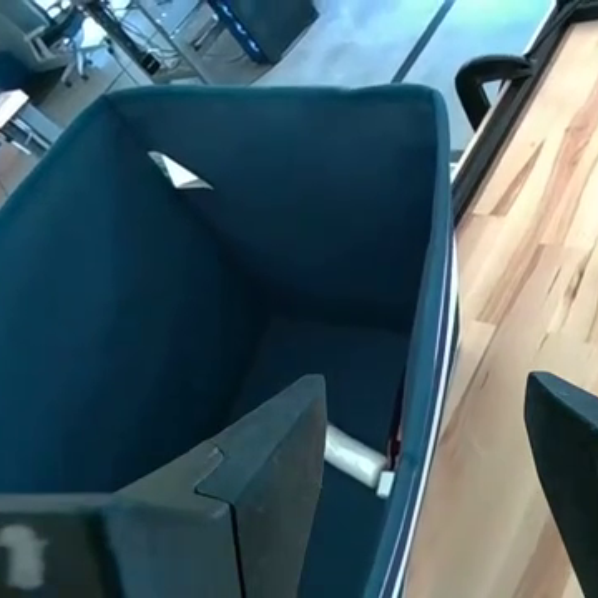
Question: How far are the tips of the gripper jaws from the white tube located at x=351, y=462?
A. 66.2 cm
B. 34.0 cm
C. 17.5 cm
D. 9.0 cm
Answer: B. 34.0 cm

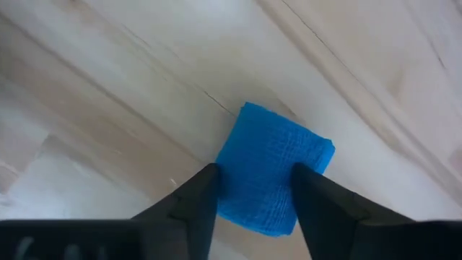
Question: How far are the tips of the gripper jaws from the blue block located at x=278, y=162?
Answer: 1.4 cm

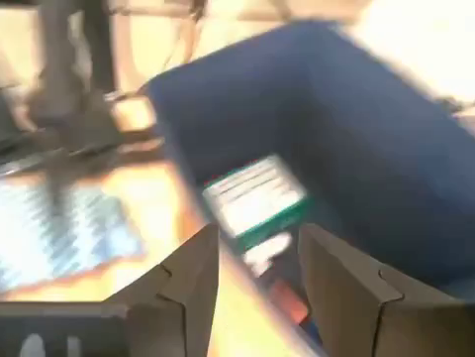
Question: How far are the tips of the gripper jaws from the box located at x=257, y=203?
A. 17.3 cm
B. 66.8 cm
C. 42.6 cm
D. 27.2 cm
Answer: C. 42.6 cm

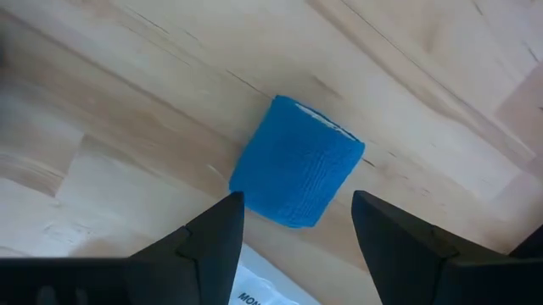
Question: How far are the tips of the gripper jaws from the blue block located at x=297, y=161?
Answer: 2.1 cm

